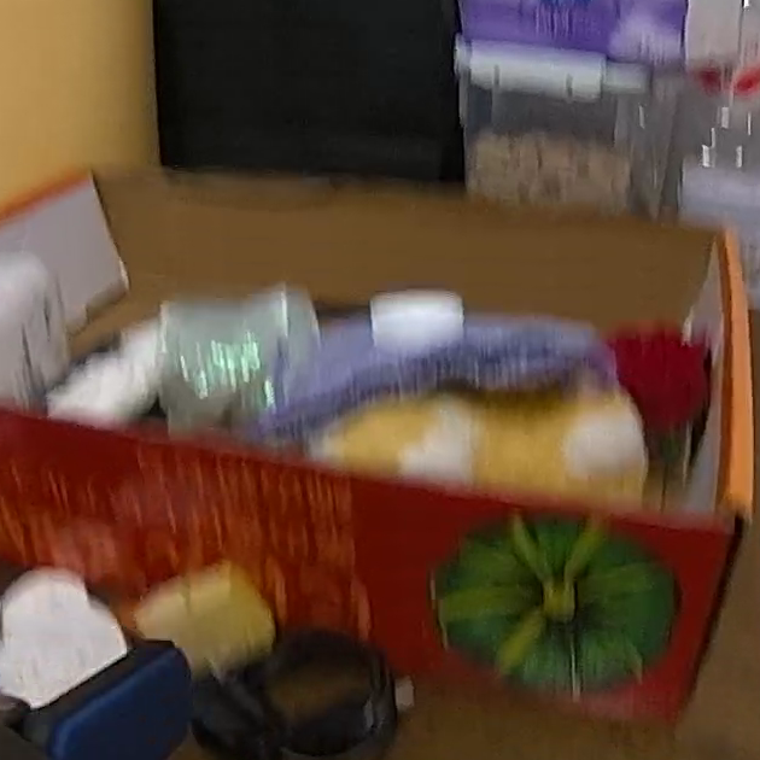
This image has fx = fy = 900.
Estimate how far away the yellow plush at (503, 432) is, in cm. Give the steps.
Actual size ≈ 8.2 cm
Edge pixels: (358, 413), (646, 451)
Apparent size = √((646 − 358)² + (451 − 413)²) = 290 px
Distance from the camera = focal length × actual size ÷ apparent size = 900 × 8.2 ÷ 290 = 25.4 cm
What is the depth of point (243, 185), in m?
0.420
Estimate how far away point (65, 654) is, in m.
0.217
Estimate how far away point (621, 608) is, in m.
0.207
